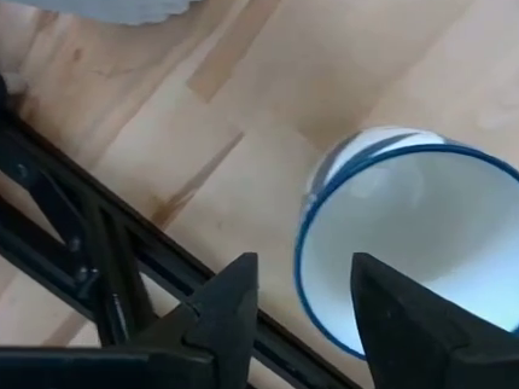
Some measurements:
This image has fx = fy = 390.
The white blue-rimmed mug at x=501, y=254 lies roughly 0.08 meters from the fingertips.
